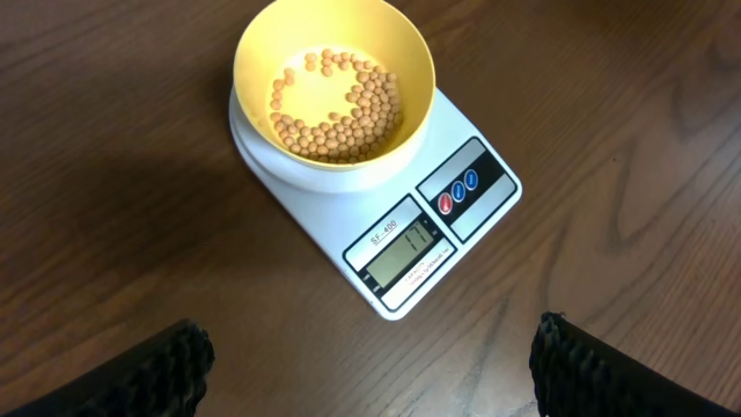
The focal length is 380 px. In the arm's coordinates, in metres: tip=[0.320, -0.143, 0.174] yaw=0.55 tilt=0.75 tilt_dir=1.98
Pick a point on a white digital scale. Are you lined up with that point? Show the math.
White digital scale: pixel (395, 226)
Spot straight below the gripper: (337, 326)
Gap right in the picture ≈ 0.037 m
Gap up in the picture ≈ 0.070 m
Picture right, in the arm's axes = (cos(yaw), sin(yaw)) = (cos(0.55), sin(0.55)) = (0.853, 0.523)
Picture up, in the arm's axes = (-sin(yaw), cos(yaw)) = (-0.523, 0.853)
Move = gap right × picture right + gap up × picture up = 0.037 × (0.853, 0.523) + 0.070 × (-0.523, 0.853) = (-0.005, 0.079) m
Target = tip + move = (0.320, -0.143) + (-0.005, 0.079) = (0.315, -0.064) m
Distance to move = √((-0.005)² + 0.079²) = 0.079 m
Lined up (within 0.02 m)? 0.079 ≥ 0.02, so no
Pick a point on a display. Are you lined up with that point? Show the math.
Display: pixel (412, 242)
Spot straight below the gripper: (337, 326)
Gap right in the picture ≈ 0.050 m
Gap up in the picture ≈ 0.059 m
Picture right, in the arm's axes = (cos(yaw), sin(yaw)) = (cos(0.55), sin(0.55)) = (0.853, 0.523)
Picture up, in the arm's axes = (-sin(yaw), cos(yaw)) = (-0.523, 0.853)
Move = gap right × picture right + gap up × picture up = 0.050 × (0.853, 0.523) + 0.059 × (-0.523, 0.853) = (0.012, 0.076) m
Target = tip + move = (0.320, -0.143) + (0.012, 0.076) = (0.332, -0.067) m
Distance to move = √(0.012² + 0.076²) = 0.077 m
Lined up (within 0.02 m)? 0.077 ≥ 0.02, so no
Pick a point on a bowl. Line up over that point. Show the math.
Bowl: pixel (361, 28)
Spot straight below the gripper: (337, 326)
Gap right in the picture ≈ 0.005 m
Gap up in the picture ≈ 0.195 m
Picture right, in the arm's axes = (cos(yaw), sin(yaw)) = (cos(0.55), sin(0.55)) = (0.853, 0.523)
Picture up, in the arm's axes = (-sin(yaw), cos(yaw)) = (-0.523, 0.853)
Move = gap right × picture right + gap up × picture up = 0.005 × (0.853, 0.523) + 0.195 × (-0.523, 0.853) = (-0.098, 0.169) m
Target = tip + move = (0.320, -0.143) + (-0.098, 0.169) = (0.222, 0.026) m
Distance to move = √((-0.098)² + 0.169²) = 0.195 m
Lined up already (within 0.02 m)? 0.195 ≥ 0.02, so no
